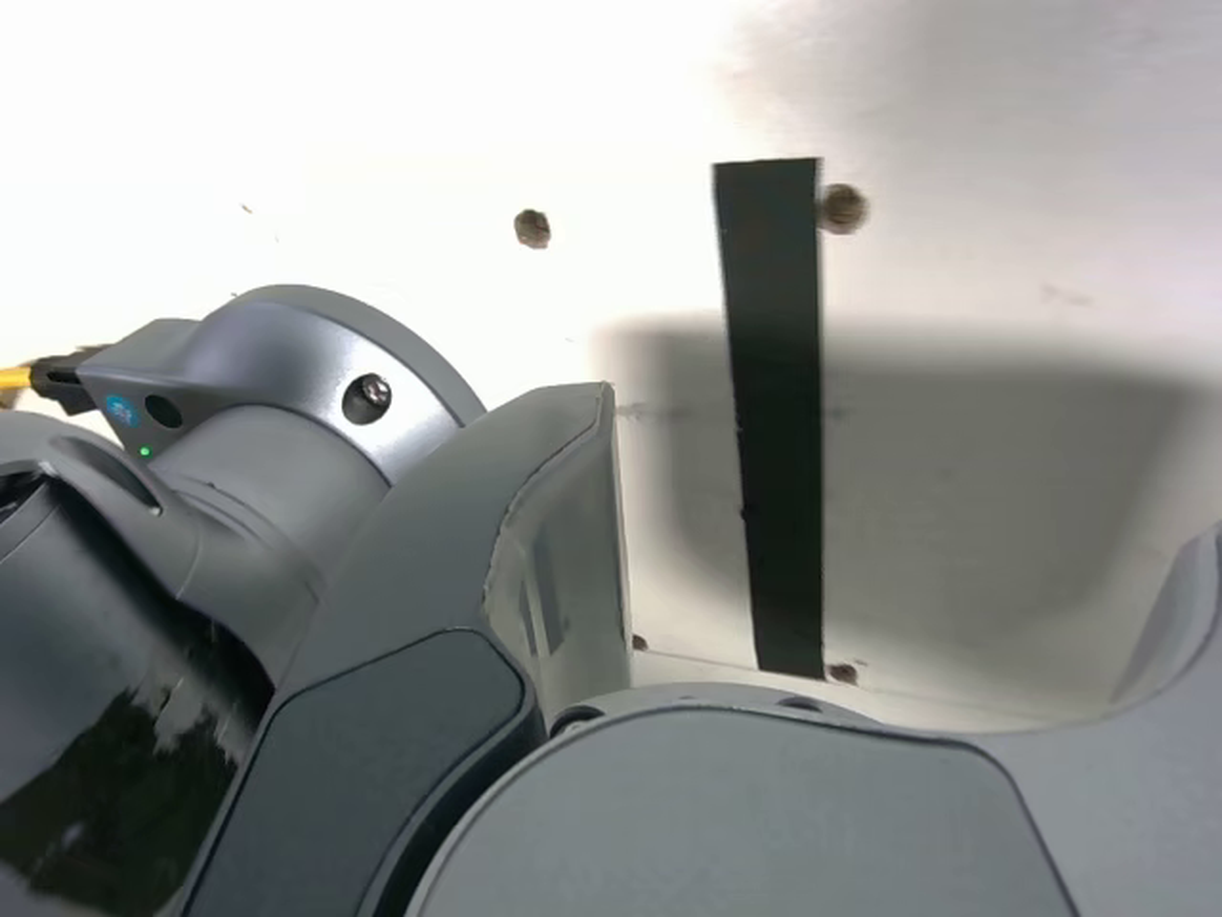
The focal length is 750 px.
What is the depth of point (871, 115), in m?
0.128
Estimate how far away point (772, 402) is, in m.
0.169
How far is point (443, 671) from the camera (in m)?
0.070
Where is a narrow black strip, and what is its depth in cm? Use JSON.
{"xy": [766, 199], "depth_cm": 14.2}
